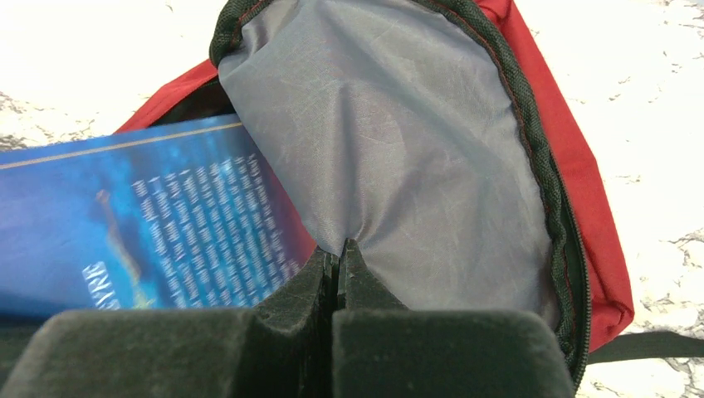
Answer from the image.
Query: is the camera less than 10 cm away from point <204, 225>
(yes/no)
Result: No
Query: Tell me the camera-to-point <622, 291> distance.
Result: The camera sees point <622, 291> at a depth of 27.6 cm.
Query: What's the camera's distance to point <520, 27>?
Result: Point <520, 27> has a depth from the camera of 28.0 cm.
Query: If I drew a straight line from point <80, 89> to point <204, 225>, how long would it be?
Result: The distance of point <80, 89> from point <204, 225> is about 25.1 cm.
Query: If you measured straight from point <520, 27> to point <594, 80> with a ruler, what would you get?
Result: The actual distance between point <520, 27> and point <594, 80> is close to 13.0 cm.
